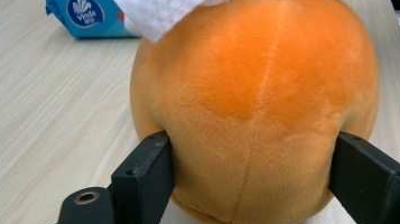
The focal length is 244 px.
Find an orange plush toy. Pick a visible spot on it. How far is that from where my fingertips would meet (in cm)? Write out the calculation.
Where the fingertips would meet: at (250, 146), depth ≈ 11.4 cm
Orange plush toy: at (256, 108), depth ≈ 7.3 cm
Ahead = object depth - fingertip depth = 7.3 - 11.4 = -4.1 cm
Right of the fingertips ≈ -0.2 cm
Down from the fingertips ≈ -1.4 cm
Distance = √(ahead² + right² + down²) = √((-4.1)² + (-0.2)² + (-1.4)²) = 4.3 cm
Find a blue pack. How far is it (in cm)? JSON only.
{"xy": [84, 15], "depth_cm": 23.4}
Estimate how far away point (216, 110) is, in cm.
7.5
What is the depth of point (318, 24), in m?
0.081
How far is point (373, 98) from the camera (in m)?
0.094
